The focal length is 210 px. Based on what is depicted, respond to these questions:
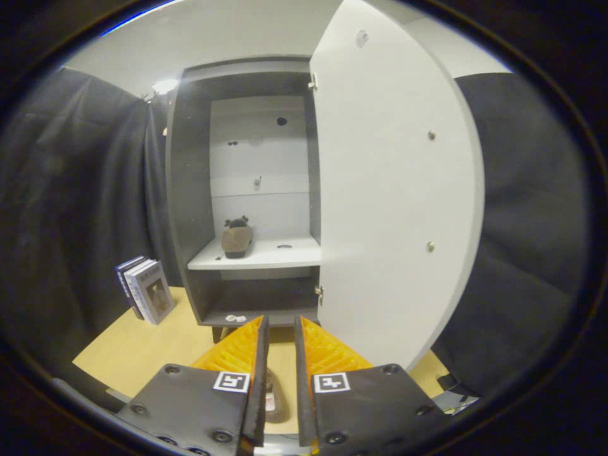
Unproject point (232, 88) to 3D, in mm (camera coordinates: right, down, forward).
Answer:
(-217, -524, 492)

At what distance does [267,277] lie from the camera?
0.752m

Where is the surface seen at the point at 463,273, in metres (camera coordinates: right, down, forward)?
(0.119, 0.037, 0.116)

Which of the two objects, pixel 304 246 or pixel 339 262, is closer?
pixel 339 262

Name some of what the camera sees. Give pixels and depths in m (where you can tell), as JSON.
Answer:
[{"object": "shoe", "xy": [275, 399]}, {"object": "table", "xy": [144, 351], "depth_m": 0.380}]

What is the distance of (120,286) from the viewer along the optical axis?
2.151ft

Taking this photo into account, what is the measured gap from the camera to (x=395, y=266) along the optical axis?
7.97 inches

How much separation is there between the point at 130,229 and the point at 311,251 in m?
0.907

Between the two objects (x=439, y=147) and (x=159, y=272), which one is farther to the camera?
(x=159, y=272)

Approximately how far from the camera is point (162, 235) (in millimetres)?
867

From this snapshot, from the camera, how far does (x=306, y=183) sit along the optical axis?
0.700m

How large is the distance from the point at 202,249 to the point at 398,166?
53.9 centimetres

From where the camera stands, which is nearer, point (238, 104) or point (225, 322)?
point (225, 322)

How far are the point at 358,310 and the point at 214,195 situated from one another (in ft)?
1.997

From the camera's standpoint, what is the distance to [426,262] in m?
0.156

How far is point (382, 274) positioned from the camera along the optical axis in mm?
227

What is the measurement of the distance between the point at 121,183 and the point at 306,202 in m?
0.901

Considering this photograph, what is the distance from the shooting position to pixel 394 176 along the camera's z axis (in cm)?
19.5
